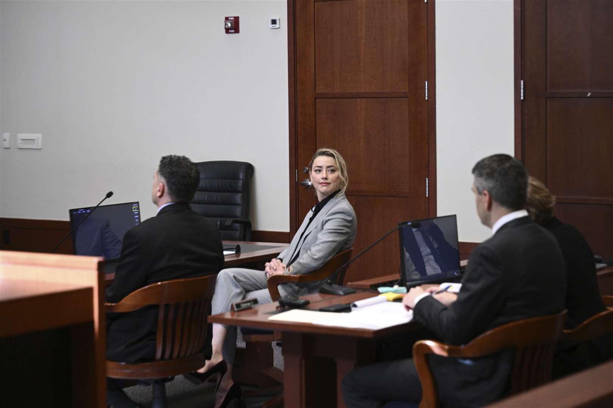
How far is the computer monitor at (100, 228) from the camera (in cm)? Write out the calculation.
Opposite edges: (69, 221), (140, 221)
True size across the view: about 33.5 cm
Size in the image = 140 - 69 = 71 px
Focal length: about 1580 px
Depth = focal length * true size / size in the image = 1580 * 33.5 / 71 = 745.5 cm
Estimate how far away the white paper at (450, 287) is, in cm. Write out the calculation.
Opposite edges: (439, 286), (461, 288)
True size across the view: about 8.0 cm
Size in the image = sqrt((461 - 439)^2 + (288 - 286)^2) = 22 px
Depth = focal length * true size / size in the image = 1580 * 8.0 / 22 = 574.5 cm
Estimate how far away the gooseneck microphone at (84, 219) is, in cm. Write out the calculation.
Opposite edges: (51, 251), (112, 191)
True size across the view: about 40.1 cm
Size in the image = sqrt((112 - 51)^2 + (251 - 191)^2) = 86 px
Depth = focal length * true size / size in the image = 1580 * 40.1 / 86 = 736.7 cm
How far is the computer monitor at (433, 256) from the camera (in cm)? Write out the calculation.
Opposite edges: (430, 217), (430, 283)
True size across the view: about 25.7 cm
Size in the image = 283 - 217 = 66 px
Depth = focal length * true size / size in the image = 1580 * 25.7 / 66 = 615.2 cm
